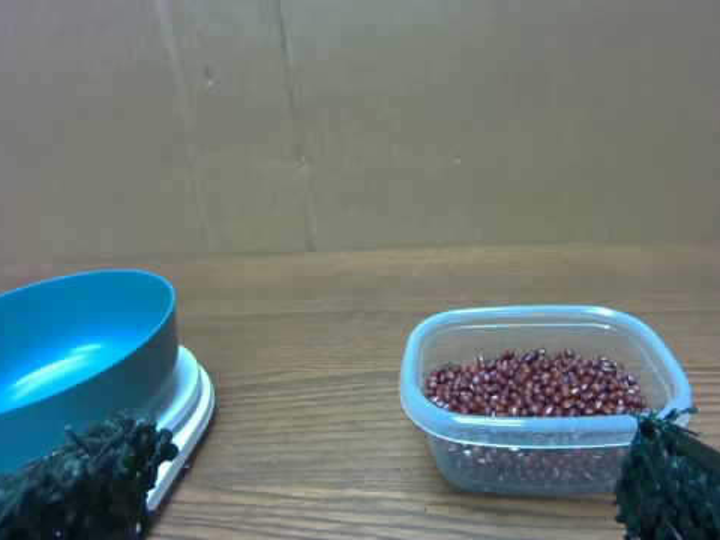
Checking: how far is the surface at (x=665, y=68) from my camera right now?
Its depth is about 491 millimetres.
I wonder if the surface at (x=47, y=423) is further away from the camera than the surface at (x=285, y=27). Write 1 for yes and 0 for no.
0
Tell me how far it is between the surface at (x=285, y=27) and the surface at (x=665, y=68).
About 412 millimetres apart.
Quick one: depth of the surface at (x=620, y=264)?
524 millimetres or so.
